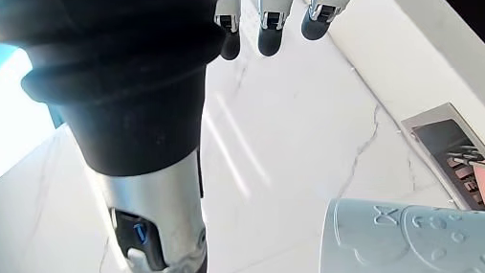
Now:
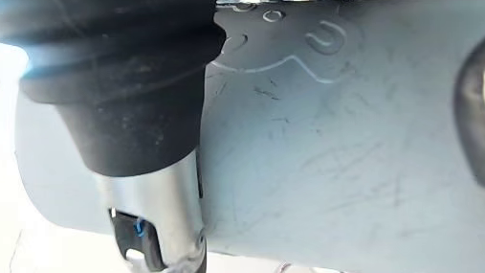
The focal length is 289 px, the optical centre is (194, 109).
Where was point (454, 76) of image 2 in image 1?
out of view
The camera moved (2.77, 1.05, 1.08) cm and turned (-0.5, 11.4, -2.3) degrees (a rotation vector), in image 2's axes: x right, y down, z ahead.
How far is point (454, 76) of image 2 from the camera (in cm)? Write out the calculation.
Same point in image 1: out of view, so can't triangulate
Estimated depth ≈ 8.0 cm
